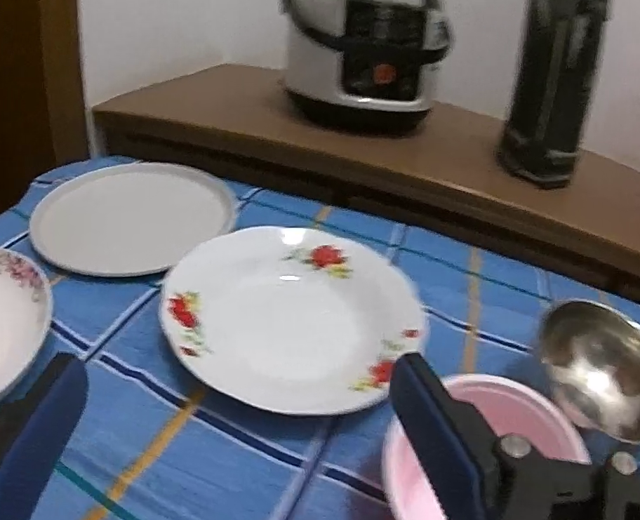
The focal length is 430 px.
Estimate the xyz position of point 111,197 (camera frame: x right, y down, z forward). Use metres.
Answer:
(-0.219, -0.066, 0.413)

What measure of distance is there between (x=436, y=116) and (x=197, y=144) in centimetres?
38.9

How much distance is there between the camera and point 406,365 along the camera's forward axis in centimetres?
10.8

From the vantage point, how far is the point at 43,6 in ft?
1.225

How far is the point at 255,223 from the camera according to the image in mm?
411

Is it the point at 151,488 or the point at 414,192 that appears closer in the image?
the point at 151,488

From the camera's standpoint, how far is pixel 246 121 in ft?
1.708

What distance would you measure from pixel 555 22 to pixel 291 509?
504mm

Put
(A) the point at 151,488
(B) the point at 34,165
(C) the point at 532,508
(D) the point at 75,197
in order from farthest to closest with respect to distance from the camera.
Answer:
(B) the point at 34,165 → (D) the point at 75,197 → (A) the point at 151,488 → (C) the point at 532,508

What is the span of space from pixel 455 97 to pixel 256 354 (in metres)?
0.674

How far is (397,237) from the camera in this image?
423 millimetres

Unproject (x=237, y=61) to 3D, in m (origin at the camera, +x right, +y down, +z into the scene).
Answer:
(-0.164, -0.425, 0.838)

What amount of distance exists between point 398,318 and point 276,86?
533 mm

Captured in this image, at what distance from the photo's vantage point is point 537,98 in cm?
43.2

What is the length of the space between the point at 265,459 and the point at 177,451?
0.049 meters

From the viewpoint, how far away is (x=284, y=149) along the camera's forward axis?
47.7 cm

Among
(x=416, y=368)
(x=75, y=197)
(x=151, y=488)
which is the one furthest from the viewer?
(x=75, y=197)

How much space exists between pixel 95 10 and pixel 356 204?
0.442 m

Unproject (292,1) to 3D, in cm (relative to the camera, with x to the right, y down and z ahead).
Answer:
(-2.1, -32.2, 46.8)

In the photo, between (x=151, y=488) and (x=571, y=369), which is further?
(x=571, y=369)

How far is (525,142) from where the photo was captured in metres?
0.469

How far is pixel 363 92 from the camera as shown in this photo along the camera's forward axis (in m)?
0.489

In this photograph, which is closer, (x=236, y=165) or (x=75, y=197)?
(x=75, y=197)
